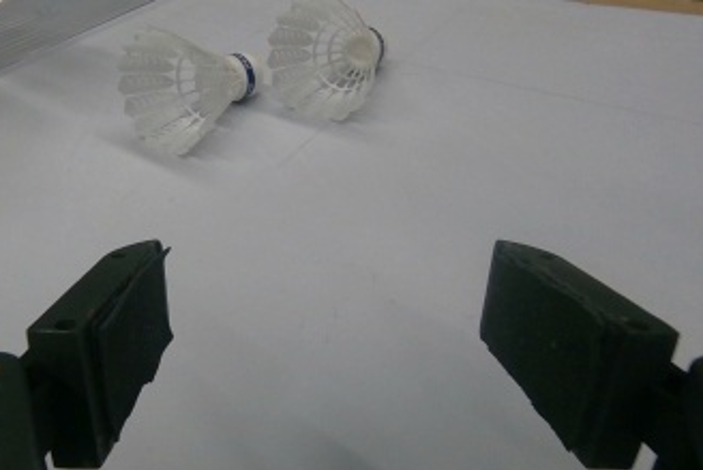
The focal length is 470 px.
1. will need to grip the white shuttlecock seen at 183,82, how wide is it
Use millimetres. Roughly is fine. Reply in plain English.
Around 56 mm, I'd say.
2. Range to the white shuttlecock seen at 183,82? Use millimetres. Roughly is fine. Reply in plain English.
Somewhere near 248 mm.
